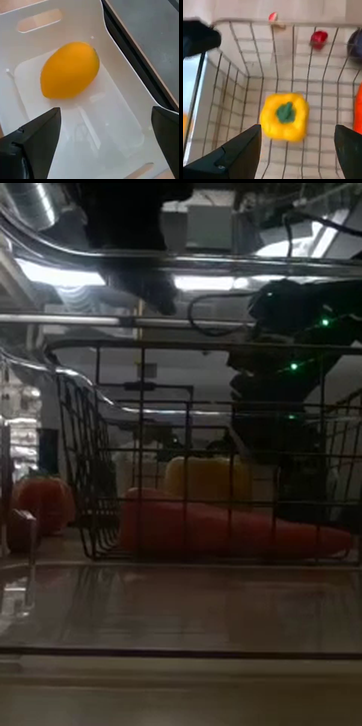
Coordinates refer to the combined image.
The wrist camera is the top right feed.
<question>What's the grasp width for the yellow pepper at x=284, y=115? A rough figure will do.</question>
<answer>6 cm, roughly.</answer>
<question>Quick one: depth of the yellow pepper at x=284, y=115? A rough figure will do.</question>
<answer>About 25 cm.</answer>
